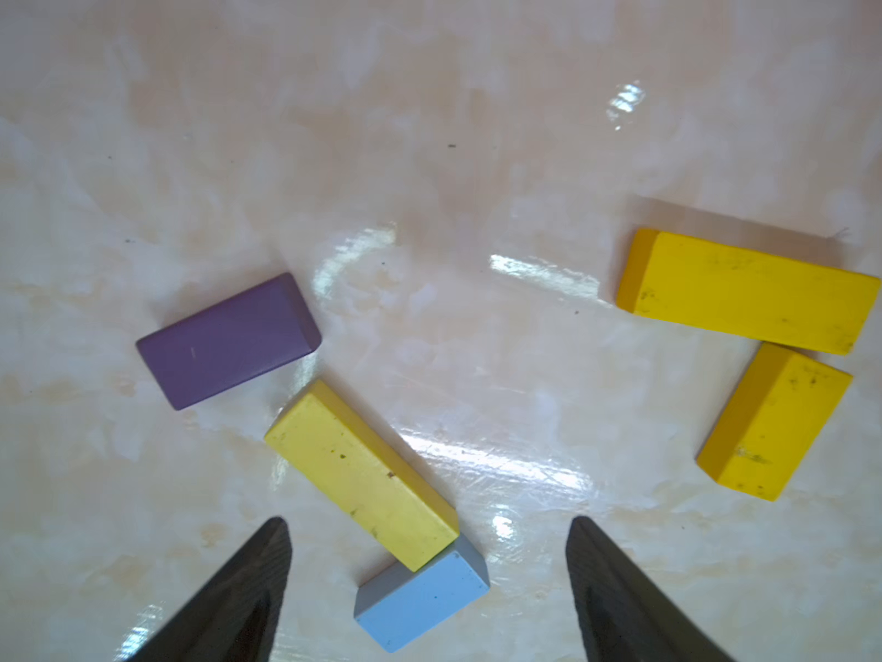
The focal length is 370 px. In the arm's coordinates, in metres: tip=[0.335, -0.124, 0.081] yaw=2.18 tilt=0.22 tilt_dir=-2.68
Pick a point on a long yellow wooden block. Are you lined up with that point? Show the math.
Long yellow wooden block: pixel (789, 391)
Going straight down, the gripper lands at: (427, 407)
Offset right in the image ≈ 0.144 m
Offset up in the image ≈ 0.011 m
Image right, in the arm's axes = (cos(yaw), sin(yaw)) = (cos(2.18), sin(2.18)) = (-0.572, 0.820)
Image up, in the arm's axes = (-sin(yaw), cos(yaw)) = (-0.820, -0.572)
Move = offset right * image right + offset up * image up = 0.144 * (-0.572, 0.820) + 0.011 * (-0.820, -0.572) = (-0.091, 0.112) m
New position = tip + move = (0.335, -0.124) + (-0.091, 0.112) = (0.244, -0.012) m
Length of the move = sqrt((-0.091)^2 + 0.112^2) = 0.144 m
Lined up (within 0.02 m)? 0.144 >= 0.02, so no
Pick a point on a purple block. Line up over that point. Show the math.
Purple block: pixel (252, 332)
Going straight down, the gripper lands at: (427, 407)
Offset right in the image ≈ -0.065 m
Offset up in the image ≈ 0.037 m
Image right, in the arm's axes = (cos(yaw), sin(yaw)) = (cos(2.18), sin(2.18)) = (-0.572, 0.820)
Image up, in the arm's axes = (-sin(yaw), cos(yaw)) = (-0.820, -0.572)
Move = offset right * image right + offset up * image up = -0.065 * (-0.572, 0.820) + 0.037 * (-0.820, -0.572) = (0.007, -0.074) m
New position = tip + move = (0.335, -0.124) + (0.007, -0.074) = (0.342, -0.198) m
Length of the move = sqrt(0.007^2 + (-0.074)^2) = 0.074 m
Lined up already (within 0.02 m)? 0.074 >= 0.02, so no
